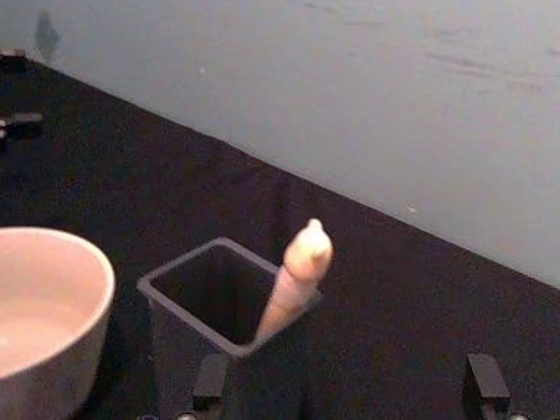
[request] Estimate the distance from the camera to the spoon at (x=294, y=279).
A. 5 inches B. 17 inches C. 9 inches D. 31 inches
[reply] C. 9 inches
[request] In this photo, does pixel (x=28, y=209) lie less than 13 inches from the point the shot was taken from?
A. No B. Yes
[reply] A. No
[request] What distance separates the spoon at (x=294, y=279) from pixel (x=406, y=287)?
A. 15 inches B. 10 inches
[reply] B. 10 inches
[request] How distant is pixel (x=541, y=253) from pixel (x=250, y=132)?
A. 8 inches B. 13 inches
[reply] B. 13 inches
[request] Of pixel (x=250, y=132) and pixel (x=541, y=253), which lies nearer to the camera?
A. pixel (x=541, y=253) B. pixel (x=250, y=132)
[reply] A. pixel (x=541, y=253)
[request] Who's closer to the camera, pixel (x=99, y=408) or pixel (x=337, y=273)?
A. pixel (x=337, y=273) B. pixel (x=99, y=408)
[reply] B. pixel (x=99, y=408)
